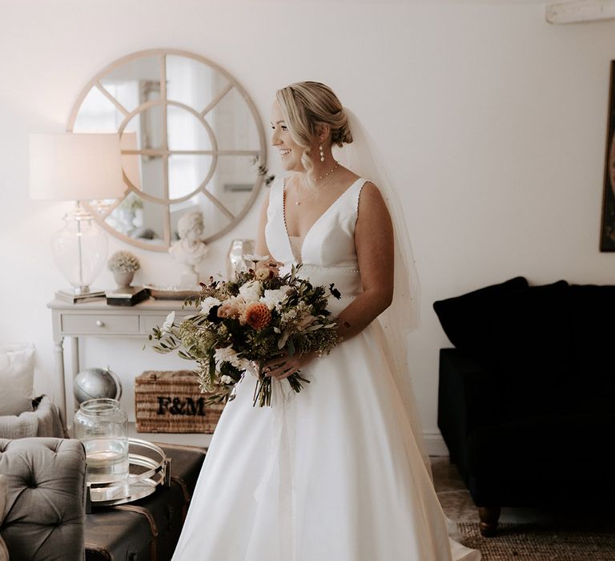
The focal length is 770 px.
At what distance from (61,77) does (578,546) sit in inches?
135

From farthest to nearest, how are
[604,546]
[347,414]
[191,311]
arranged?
[191,311]
[604,546]
[347,414]

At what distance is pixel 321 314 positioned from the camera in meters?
2.12

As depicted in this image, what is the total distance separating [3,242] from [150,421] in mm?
1298

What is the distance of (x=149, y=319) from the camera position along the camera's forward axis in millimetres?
3918

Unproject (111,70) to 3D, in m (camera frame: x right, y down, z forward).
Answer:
(-1.04, -1.12, 4.10)

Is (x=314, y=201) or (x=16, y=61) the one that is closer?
(x=314, y=201)

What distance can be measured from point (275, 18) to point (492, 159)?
4.53 ft

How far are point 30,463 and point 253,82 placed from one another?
2640 millimetres

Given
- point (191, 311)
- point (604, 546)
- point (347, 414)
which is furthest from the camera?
point (191, 311)

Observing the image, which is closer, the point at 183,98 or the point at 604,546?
the point at 604,546

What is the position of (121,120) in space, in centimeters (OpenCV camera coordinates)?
(-100, -86, 414)

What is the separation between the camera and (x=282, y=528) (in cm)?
219

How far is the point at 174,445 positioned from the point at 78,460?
933mm

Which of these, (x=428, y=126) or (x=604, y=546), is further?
(x=428, y=126)

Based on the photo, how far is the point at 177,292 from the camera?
13.1 feet

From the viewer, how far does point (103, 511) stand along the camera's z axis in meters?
2.34

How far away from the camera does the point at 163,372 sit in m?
4.21

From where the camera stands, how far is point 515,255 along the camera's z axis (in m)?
4.21

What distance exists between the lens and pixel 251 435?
227 cm

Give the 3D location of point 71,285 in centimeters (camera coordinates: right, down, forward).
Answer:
(-128, 3, 417)

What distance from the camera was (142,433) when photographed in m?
4.16

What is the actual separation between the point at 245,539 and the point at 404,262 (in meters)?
1.03
